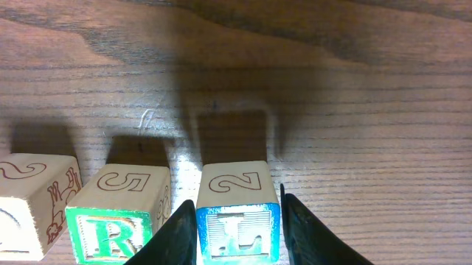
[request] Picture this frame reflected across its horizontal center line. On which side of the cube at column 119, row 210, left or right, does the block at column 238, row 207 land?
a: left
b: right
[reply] b
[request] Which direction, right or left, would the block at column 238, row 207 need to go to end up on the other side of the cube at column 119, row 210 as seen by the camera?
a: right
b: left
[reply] b
